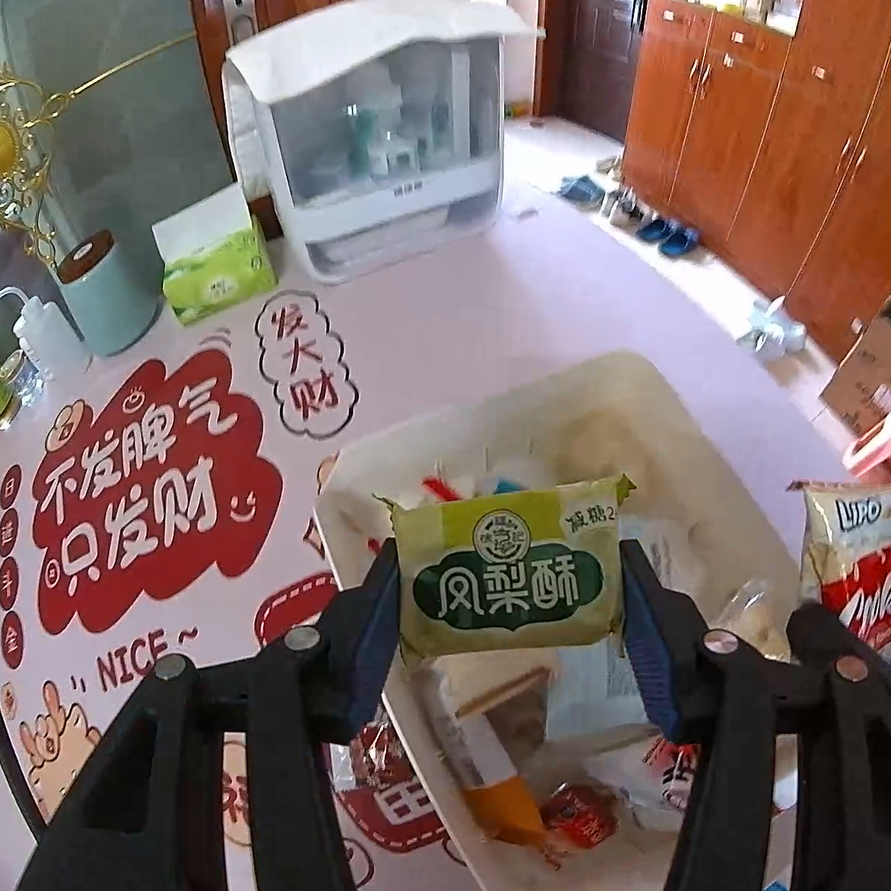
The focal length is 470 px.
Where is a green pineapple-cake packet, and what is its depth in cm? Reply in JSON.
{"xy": [508, 571], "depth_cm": 10.3}
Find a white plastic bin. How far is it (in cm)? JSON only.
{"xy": [660, 390], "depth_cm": 31.3}
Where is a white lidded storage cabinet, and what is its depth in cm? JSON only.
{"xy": [372, 146], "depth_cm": 38.7}
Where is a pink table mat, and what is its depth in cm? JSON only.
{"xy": [152, 495], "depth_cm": 33.6}
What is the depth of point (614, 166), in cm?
213.5
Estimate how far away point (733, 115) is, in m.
1.287
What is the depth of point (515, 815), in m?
0.193
